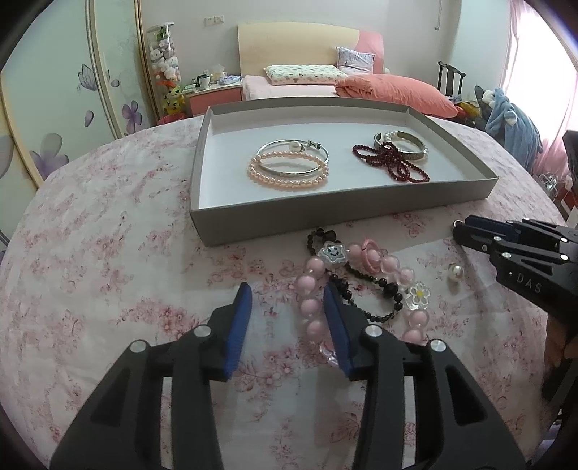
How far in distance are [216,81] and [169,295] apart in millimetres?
2011

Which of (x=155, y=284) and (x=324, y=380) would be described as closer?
(x=324, y=380)

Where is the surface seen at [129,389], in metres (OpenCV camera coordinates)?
(-0.048, 0.046, 0.042)

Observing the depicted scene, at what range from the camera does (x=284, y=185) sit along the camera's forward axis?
0.18m

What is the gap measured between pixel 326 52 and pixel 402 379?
235.7 centimetres

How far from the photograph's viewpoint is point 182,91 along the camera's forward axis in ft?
4.72

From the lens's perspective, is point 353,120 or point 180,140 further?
point 353,120

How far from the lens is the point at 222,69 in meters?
1.53

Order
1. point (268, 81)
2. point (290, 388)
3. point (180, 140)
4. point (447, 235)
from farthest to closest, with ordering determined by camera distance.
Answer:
point (268, 81), point (180, 140), point (447, 235), point (290, 388)

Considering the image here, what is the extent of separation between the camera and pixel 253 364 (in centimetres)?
10.1

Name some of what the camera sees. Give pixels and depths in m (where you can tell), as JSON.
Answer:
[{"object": "black bead string", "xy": [361, 286]}, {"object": "pink floral cloth", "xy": [108, 289], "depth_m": 0.121}, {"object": "pearl earring", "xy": [455, 273], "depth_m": 0.125}, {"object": "grey tray", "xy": [289, 217], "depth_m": 0.141}, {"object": "pink bead bracelet", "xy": [310, 307]}, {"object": "pink pearl bracelet", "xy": [287, 172]}]

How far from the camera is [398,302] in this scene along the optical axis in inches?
4.61

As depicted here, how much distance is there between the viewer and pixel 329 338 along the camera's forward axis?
0.11m

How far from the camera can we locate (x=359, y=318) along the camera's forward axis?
3.35 inches

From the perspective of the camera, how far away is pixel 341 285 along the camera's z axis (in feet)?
0.41

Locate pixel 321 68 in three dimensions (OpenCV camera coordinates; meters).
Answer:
(0.292, -1.466, 1.528)

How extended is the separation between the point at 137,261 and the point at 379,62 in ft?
8.57

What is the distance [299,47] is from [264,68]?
1.283 feet
